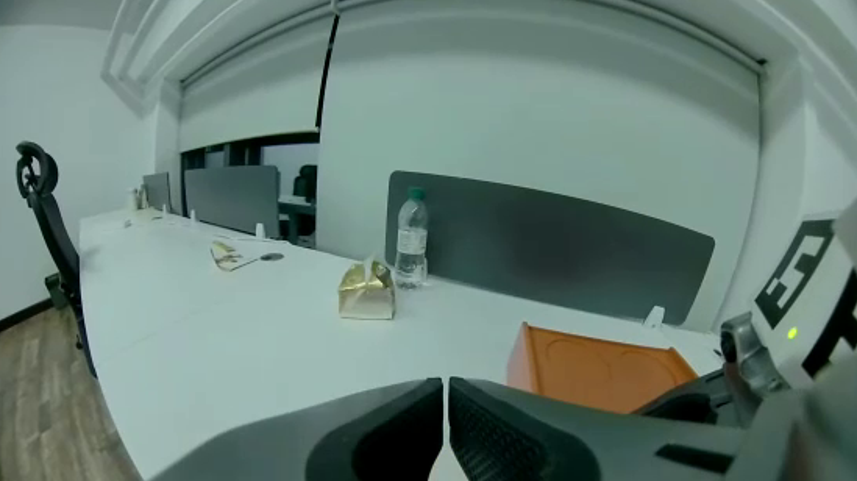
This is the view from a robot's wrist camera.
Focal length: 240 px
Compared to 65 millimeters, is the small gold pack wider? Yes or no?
yes
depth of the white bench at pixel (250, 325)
Around 314 millimeters.
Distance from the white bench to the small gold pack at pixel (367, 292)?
Somewhere around 204 millimeters.
